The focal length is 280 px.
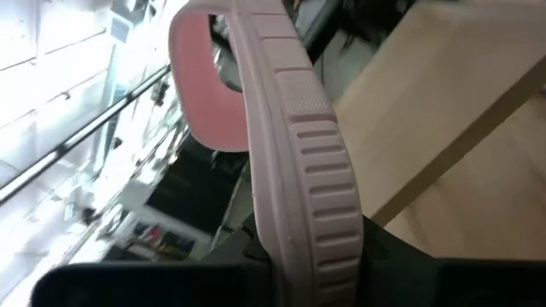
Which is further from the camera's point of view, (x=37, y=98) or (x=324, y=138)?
(x=37, y=98)

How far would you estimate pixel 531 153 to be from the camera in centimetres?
25.1

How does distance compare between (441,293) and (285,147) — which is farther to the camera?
(285,147)

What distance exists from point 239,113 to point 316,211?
13.7cm

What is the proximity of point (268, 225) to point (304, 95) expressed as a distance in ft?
0.12

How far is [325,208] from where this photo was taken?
2.59 inches

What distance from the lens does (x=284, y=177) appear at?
67mm

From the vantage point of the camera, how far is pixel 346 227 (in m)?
0.07

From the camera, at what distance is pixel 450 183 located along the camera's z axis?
0.32 metres

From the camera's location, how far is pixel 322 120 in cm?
7.2

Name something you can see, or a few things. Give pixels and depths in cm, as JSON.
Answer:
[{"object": "strap", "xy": [316, 243], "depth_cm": 6.4}]

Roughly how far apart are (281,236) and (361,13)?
57.5 cm

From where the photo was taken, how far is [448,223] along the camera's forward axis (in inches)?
11.59

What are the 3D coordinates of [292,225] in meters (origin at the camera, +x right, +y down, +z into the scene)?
(0.004, 0.016, 0.066)

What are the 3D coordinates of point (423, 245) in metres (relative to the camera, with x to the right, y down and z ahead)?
(0.167, 0.100, 0.310)

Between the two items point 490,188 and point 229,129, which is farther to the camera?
point 490,188

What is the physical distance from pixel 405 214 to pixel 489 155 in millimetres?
117

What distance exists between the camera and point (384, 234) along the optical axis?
0.07m
